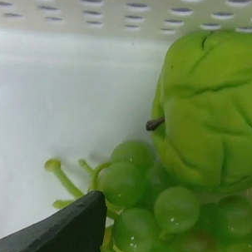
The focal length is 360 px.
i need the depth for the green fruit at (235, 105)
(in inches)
4.7 in
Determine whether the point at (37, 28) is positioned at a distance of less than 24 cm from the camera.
yes
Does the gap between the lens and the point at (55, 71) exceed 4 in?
yes
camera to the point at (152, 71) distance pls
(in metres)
0.175 m
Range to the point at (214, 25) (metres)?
0.133 m
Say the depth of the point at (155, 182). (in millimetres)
147 mm
